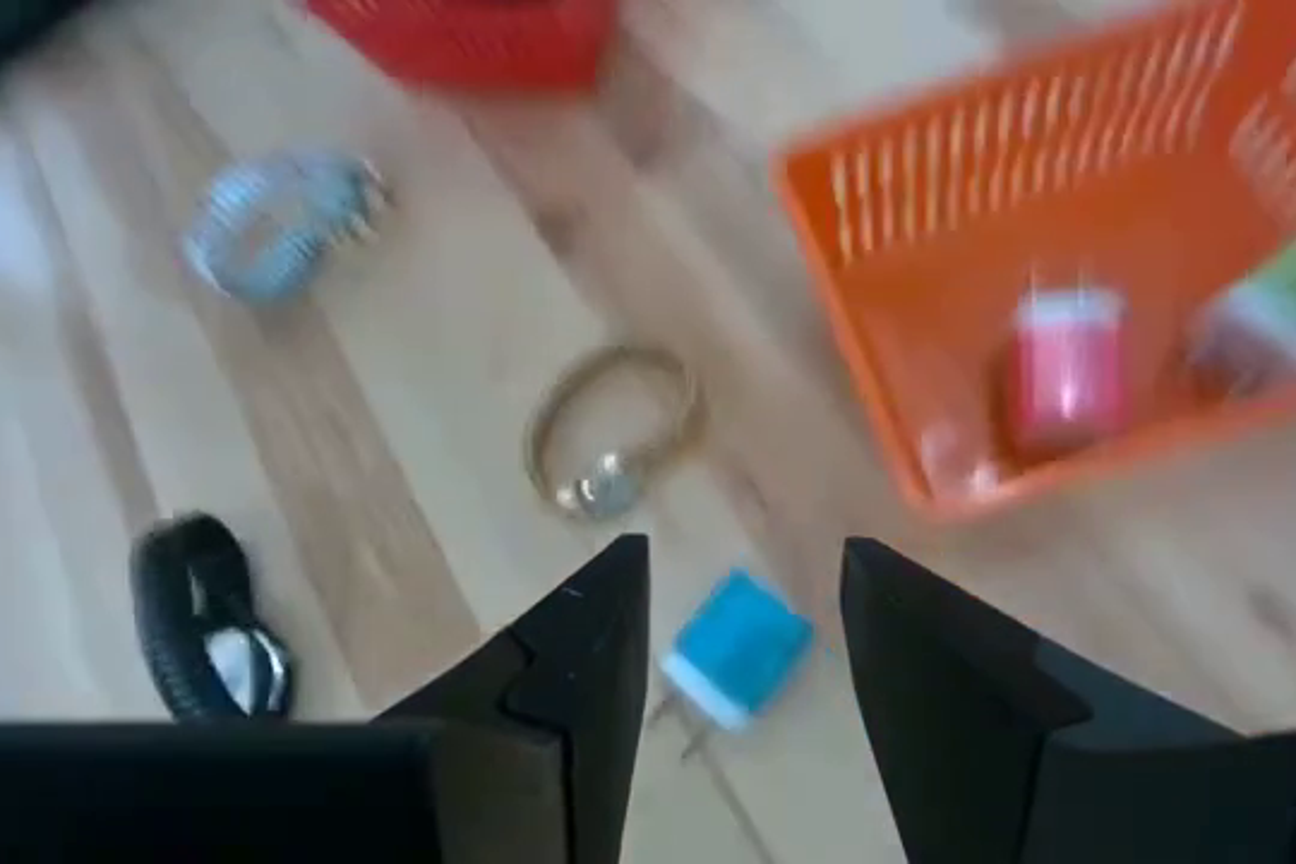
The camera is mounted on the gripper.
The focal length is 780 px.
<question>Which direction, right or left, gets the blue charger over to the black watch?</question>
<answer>Left.</answer>
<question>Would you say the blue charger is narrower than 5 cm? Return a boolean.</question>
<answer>True</answer>
